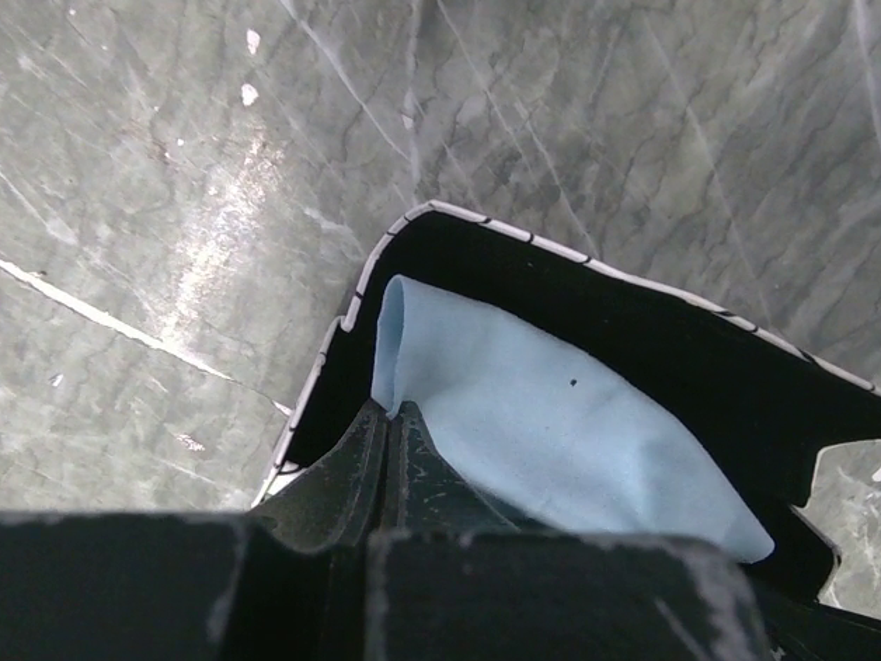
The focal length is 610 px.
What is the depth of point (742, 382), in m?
0.175
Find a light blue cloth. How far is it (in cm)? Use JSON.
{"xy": [547, 431], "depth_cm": 16.5}
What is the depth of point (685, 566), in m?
0.032
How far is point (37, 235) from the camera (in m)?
0.145
